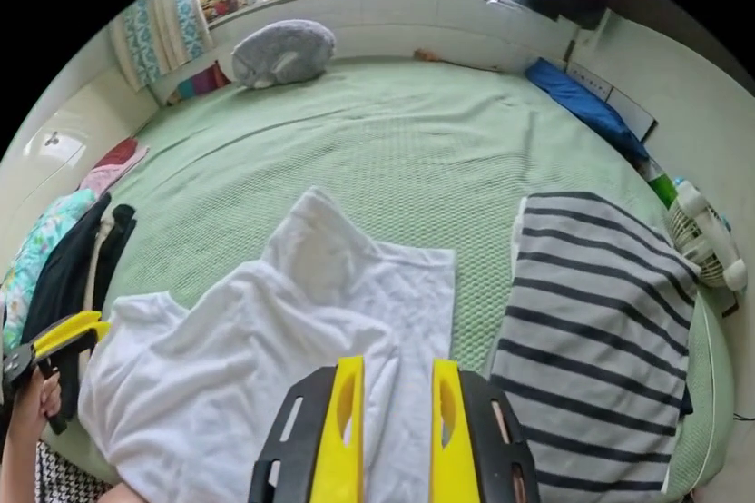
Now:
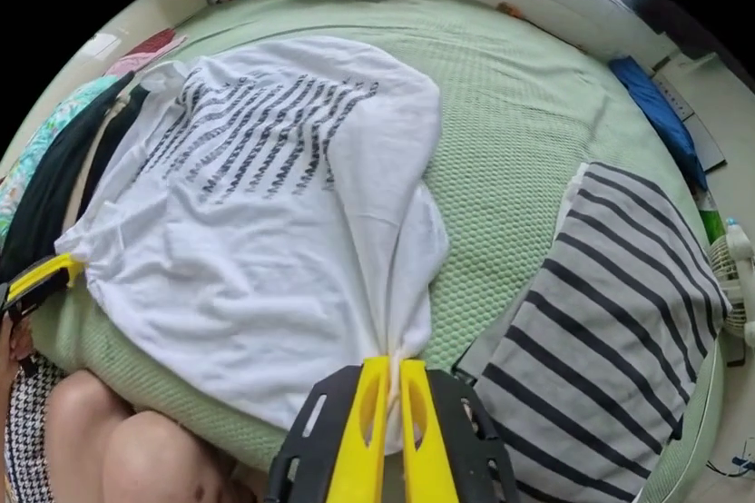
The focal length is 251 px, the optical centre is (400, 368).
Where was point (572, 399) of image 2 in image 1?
[563, 421]
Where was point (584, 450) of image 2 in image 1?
[591, 461]
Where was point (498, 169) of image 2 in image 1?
[449, 236]
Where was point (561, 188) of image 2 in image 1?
[508, 232]
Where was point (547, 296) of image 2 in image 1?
[516, 339]
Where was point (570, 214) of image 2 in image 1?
[519, 257]
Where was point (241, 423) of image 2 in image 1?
out of view
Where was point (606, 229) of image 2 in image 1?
[554, 258]
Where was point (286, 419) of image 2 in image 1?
hidden
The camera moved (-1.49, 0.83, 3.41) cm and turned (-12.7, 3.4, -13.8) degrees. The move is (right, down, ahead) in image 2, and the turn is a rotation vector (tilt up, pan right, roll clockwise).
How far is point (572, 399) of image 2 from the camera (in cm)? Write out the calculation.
Same point in image 1: (563, 421)
Lens distortion: too large to triangulate
Estimated depth: about 16.8 cm
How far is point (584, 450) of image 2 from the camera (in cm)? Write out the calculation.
Same point in image 1: (591, 461)
Lens distortion: too large to triangulate
Estimated depth: about 17.2 cm
